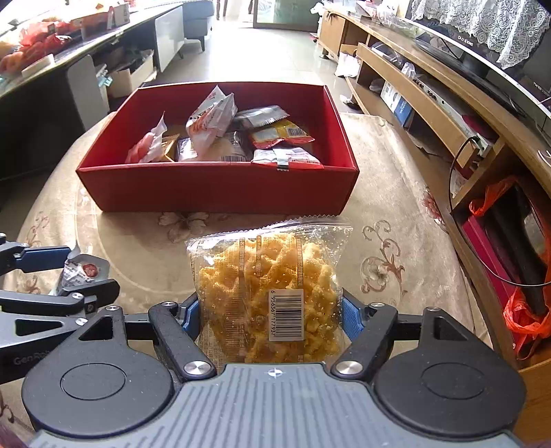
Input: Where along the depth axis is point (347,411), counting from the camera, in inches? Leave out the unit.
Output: 1.6
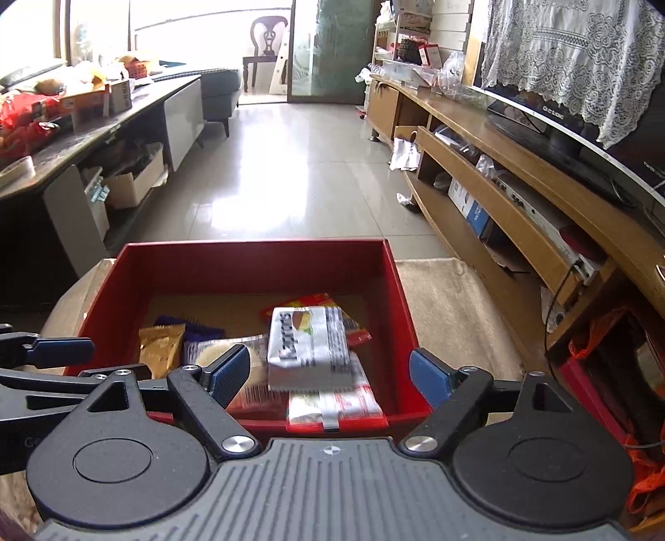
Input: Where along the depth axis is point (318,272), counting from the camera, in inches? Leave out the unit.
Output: 12.4
